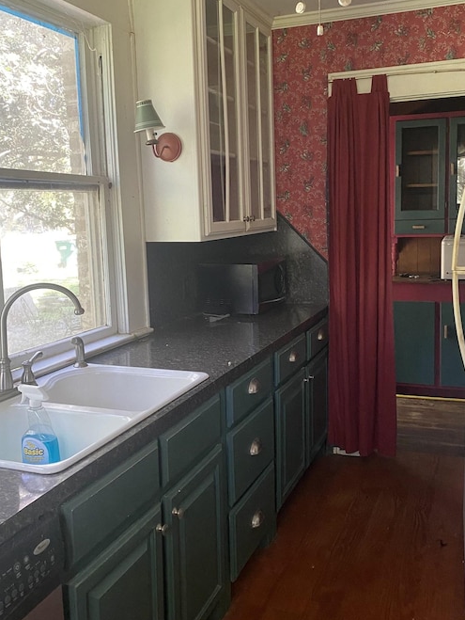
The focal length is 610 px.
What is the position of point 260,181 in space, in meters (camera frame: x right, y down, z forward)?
(0.15, -0.69, 3.23)

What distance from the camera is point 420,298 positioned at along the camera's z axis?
14.8 ft

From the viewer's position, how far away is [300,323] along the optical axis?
9.41 feet

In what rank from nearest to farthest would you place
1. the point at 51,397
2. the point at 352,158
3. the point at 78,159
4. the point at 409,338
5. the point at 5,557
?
the point at 5,557 < the point at 51,397 < the point at 78,159 < the point at 352,158 < the point at 409,338

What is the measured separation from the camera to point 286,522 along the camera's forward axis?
2.78 m

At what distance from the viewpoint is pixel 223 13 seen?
2.74 meters

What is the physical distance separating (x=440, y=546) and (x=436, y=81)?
2248 millimetres

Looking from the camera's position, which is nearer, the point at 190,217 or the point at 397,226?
the point at 190,217

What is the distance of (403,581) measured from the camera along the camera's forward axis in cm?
234

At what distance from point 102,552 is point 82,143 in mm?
1594

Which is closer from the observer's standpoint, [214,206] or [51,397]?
[51,397]

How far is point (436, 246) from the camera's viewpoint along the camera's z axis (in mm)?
4952

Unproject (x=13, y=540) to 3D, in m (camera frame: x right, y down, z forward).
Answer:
(-0.42, 0.44, 1.20)

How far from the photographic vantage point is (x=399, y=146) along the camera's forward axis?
181 inches

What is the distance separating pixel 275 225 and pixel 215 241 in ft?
1.19

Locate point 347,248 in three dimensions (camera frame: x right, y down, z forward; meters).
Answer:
(0.62, -0.33, 3.25)

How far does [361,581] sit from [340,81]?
2.41 meters

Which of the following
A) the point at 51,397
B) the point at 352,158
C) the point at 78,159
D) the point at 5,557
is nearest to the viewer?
the point at 5,557

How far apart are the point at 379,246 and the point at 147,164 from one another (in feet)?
4.28

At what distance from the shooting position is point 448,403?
14.6ft

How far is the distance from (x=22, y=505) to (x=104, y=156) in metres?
1.65

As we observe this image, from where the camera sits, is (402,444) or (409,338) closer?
(402,444)

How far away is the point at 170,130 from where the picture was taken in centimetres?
257
